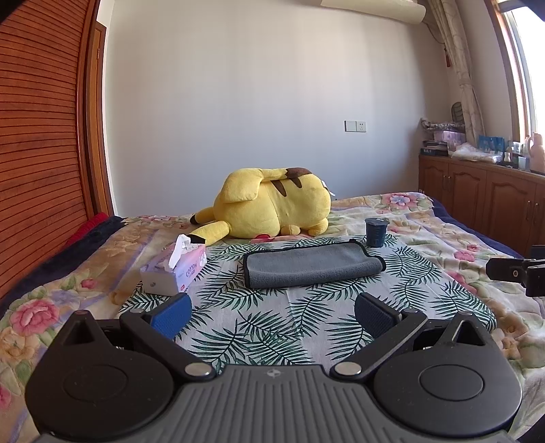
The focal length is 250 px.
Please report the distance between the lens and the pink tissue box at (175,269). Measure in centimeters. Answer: 44.6 cm
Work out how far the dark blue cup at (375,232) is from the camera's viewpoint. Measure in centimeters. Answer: 62.6 cm
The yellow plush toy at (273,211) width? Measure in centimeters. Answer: 21.3 cm
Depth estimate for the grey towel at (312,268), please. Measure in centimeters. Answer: 53.3 cm
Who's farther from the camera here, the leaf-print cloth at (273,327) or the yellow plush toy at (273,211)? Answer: the yellow plush toy
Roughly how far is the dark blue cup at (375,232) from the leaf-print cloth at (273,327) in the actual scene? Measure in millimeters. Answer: 399 mm
